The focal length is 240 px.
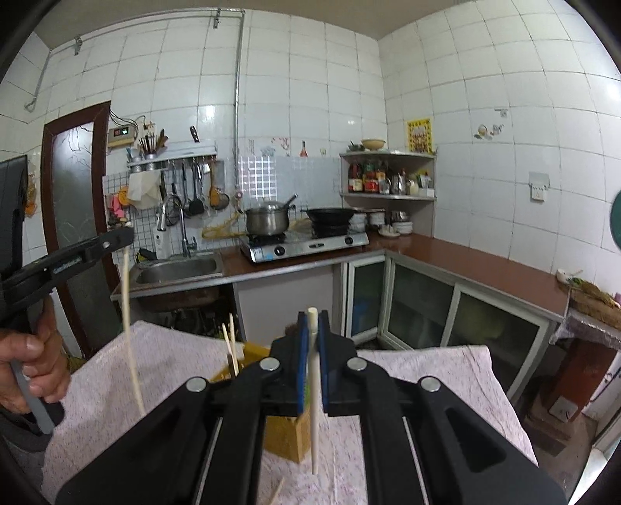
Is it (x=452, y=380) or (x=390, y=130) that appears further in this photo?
(x=390, y=130)

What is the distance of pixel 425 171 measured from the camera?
162.4 cm

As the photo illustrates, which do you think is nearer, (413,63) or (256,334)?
(256,334)

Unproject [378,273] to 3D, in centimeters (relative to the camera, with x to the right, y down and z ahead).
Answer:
(42.0, 11.0, 145.8)

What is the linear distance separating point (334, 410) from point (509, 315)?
111.7 cm

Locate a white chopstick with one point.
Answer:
[315,408]

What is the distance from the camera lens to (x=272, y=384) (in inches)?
2.68

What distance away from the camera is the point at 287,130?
1548 mm

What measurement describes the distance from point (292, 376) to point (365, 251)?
136.0 centimetres

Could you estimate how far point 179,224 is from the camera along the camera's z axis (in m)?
1.356

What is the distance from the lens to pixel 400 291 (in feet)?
4.648

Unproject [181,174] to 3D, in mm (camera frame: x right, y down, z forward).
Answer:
(-802, -501, 1264)

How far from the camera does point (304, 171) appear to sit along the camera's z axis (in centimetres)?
168.6

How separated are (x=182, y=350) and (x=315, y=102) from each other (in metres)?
1.815

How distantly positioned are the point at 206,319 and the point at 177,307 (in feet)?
1.560

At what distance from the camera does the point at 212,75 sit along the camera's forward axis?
119.3 centimetres

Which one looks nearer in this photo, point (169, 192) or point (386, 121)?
point (169, 192)

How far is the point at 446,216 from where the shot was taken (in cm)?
155.7
